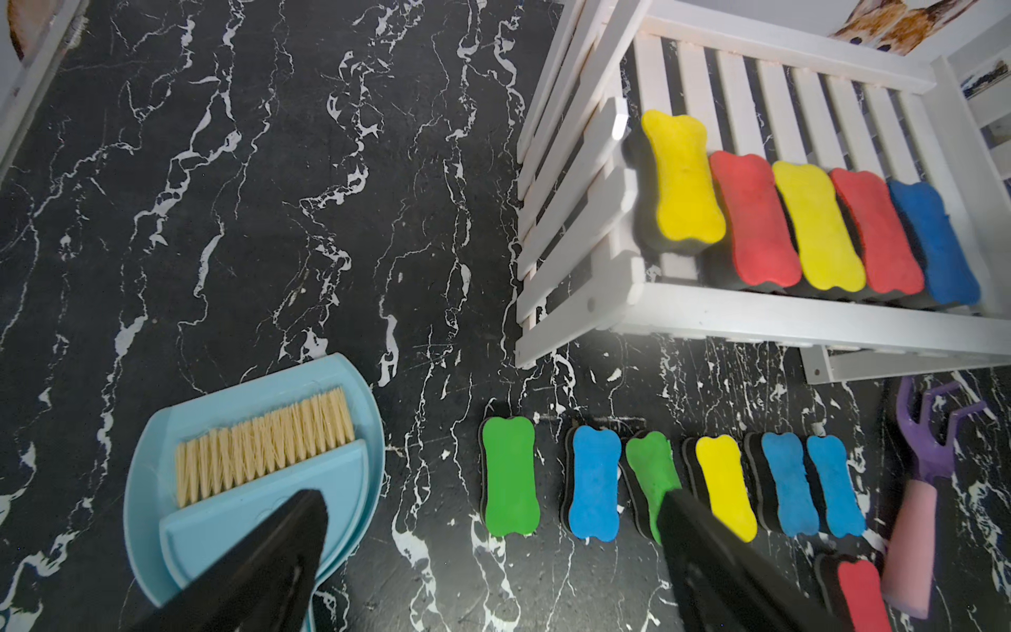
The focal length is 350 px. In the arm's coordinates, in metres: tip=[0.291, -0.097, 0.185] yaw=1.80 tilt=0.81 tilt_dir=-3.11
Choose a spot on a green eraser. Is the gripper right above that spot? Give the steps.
Green eraser: at (511, 507)
Going straight down, the gripper lands at: (446, 461)
Offset right in the image ≈ 0.044 m
Offset up in the image ≈ -0.027 m
Image right, in the arm's axes = (cos(yaw), sin(yaw)) = (cos(1.80), sin(1.80)) = (-0.227, 0.974)
Image up, in the arm's axes = (-sin(yaw), cos(yaw)) = (-0.974, -0.227)
Move = offset right * image right + offset up * image up = 0.044 * (-0.227, 0.974) + (-0.027) * (-0.974, -0.227) = (0.016, 0.049) m
Target = tip + move = (0.291, -0.097) + (0.016, 0.049) = (0.307, -0.048) m
Distance to move = sqrt(0.016^2 + 0.049^2) = 0.052 m
Lined up (within 0.02 m)? 0.052 >= 0.02, so no
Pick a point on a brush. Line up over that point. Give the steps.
Brush: at (222, 459)
Going straight down, the gripper lands at: (446, 461)
Offset right in the image ≈ -0.143 m
Offset up in the image ≈ 0.004 m
Image right, in the arm's axes = (cos(yaw), sin(yaw)) = (cos(1.80), sin(1.80)) = (-0.227, 0.974)
Image up, in the arm's axes = (-sin(yaw), cos(yaw)) = (-0.974, -0.227)
Move = offset right * image right + offset up * image up = -0.143 * (-0.227, 0.974) + 0.004 * (-0.974, -0.227) = (0.029, -0.140) m
Target = tip + move = (0.291, -0.097) + (0.029, -0.140) = (0.320, -0.237) m
Distance to move = sqrt(0.029^2 + (-0.140)^2) = 0.143 m
Lined up to begin with (within 0.02 m)? 0.143 >= 0.02, so no
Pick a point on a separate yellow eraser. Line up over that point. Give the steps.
Separate yellow eraser: at (830, 262)
Going straight down, the gripper lands at: (446, 461)
Offset right in the image ≈ 0.173 m
Offset up in the image ≈ 0.093 m
Image right, in the arm's axes = (cos(yaw), sin(yaw)) = (cos(1.80), sin(1.80)) = (-0.227, 0.974)
Image up, in the arm's axes = (-sin(yaw), cos(yaw)) = (-0.974, -0.227)
Move = offset right * image right + offset up * image up = 0.173 * (-0.227, 0.974) + 0.093 * (-0.974, -0.227) = (-0.130, 0.147) m
Target = tip + move = (0.291, -0.097) + (-0.130, 0.147) = (0.161, 0.050) m
Distance to move = sqrt((-0.130)^2 + 0.147^2) = 0.196 m
Lined up to begin with (within 0.02 m)? 0.196 >= 0.02, so no
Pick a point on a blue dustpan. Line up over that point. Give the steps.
Blue dustpan: at (180, 422)
Going straight down, the gripper lands at: (446, 461)
Offset right in the image ≈ -0.175 m
Offset up in the image ≈ 0.024 m
Image right, in the arm's axes = (cos(yaw), sin(yaw)) = (cos(1.80), sin(1.80)) = (-0.227, 0.974)
Image up, in the arm's axes = (-sin(yaw), cos(yaw)) = (-0.974, -0.227)
Move = offset right * image right + offset up * image up = -0.175 * (-0.227, 0.974) + 0.024 * (-0.974, -0.227) = (0.016, -0.176) m
Target = tip + move = (0.291, -0.097) + (0.016, -0.176) = (0.307, -0.273) m
Distance to move = sqrt(0.016^2 + (-0.176)^2) = 0.177 m
Lined up to begin with (within 0.02 m)? 0.177 >= 0.02, so no
